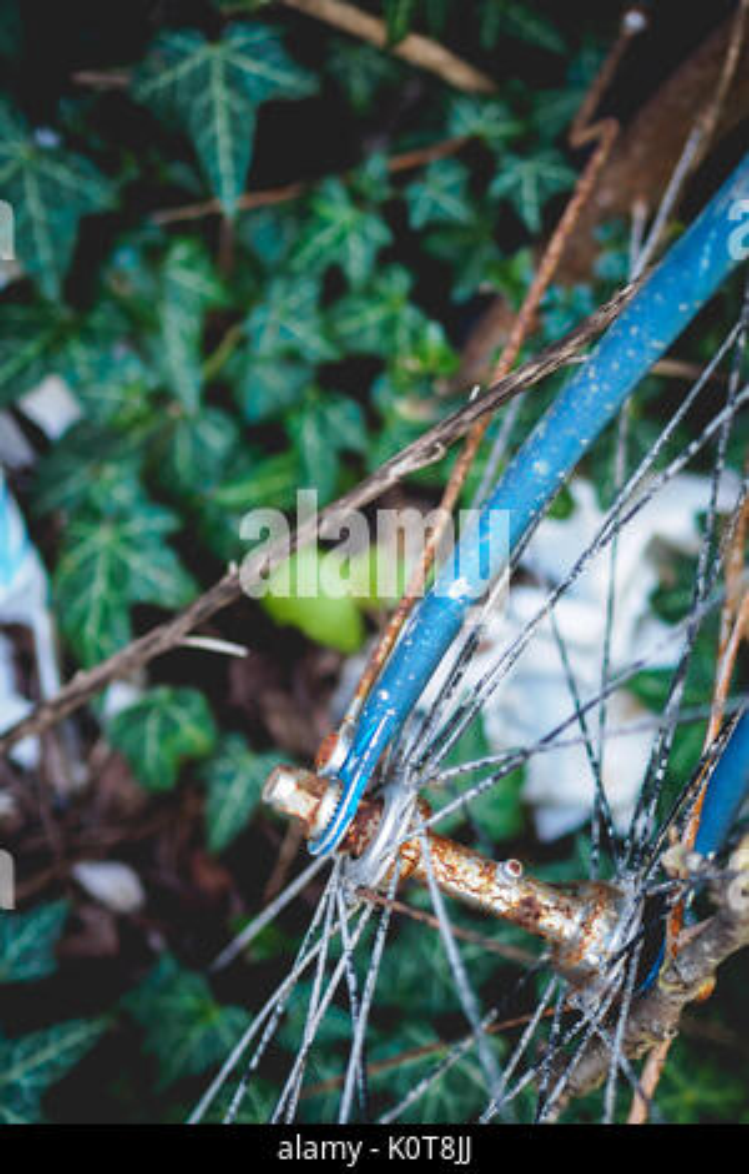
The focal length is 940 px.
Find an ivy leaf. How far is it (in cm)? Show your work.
Pixel: (220, 96)
Edge pixels: (215, 41), (228, 216)
Size in the image = √((228 - 215)² + (216 - 41)²) = 175 px
Actual size ≈ 7.0 cm
Depth = focal length · actual size / size in the image = 940 · 7.0 / 175 = 37.6 cm
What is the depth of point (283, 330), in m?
0.44
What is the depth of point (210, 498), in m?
0.49
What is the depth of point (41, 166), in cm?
39.3
